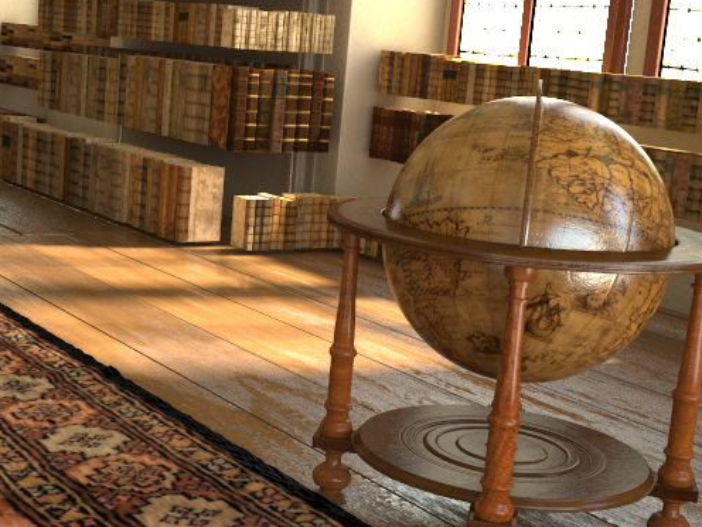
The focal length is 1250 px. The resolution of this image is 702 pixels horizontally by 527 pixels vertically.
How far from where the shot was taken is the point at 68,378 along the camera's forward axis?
17.2 feet

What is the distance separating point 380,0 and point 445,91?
1.03 metres

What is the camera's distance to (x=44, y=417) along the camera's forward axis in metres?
4.72

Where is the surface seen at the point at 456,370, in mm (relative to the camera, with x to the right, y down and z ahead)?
(503, 514, 6106)

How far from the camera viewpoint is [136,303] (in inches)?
272

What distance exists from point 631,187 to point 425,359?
2.66m

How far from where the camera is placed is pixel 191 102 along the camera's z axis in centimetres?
923

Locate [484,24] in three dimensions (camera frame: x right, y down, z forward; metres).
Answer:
(0.98, -1.76, 9.39)

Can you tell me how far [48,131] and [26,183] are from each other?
1.82ft

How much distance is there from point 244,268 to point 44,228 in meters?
1.79

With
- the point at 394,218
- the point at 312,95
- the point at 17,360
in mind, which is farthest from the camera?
the point at 312,95

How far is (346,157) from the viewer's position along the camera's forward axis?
9451 millimetres

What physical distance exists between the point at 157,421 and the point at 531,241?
1.84 metres

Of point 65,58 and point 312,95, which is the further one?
point 65,58

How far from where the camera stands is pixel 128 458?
436 cm

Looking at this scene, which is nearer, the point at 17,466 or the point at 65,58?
the point at 17,466

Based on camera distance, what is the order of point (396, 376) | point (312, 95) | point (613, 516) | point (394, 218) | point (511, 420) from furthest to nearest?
point (312, 95) > point (396, 376) > point (613, 516) > point (394, 218) > point (511, 420)

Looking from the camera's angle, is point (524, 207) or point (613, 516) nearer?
point (524, 207)

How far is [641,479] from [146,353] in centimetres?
265

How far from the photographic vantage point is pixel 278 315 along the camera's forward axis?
22.8 ft

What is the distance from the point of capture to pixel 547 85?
8.03 meters

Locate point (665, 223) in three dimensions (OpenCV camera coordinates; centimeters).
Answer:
(93, -12, 384)

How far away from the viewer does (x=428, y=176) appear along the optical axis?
382 centimetres
